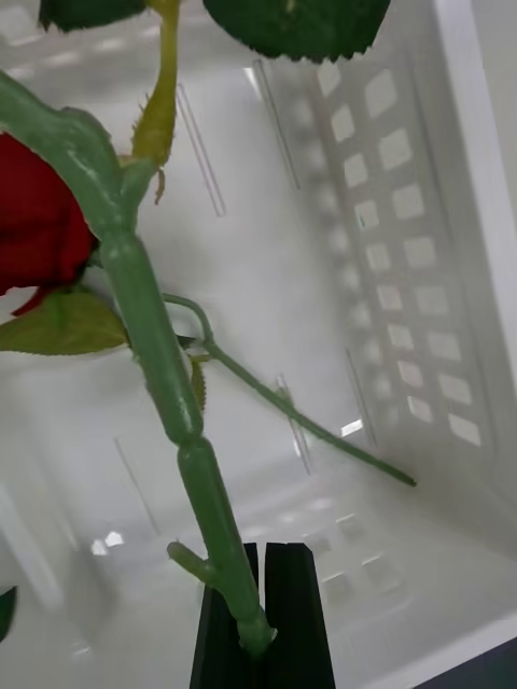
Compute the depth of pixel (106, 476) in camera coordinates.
Approximately 26.0 cm.

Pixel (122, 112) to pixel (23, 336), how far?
Approximately 13.1 cm.

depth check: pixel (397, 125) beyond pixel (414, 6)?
Yes.

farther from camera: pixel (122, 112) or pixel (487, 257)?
Pixel (122, 112).

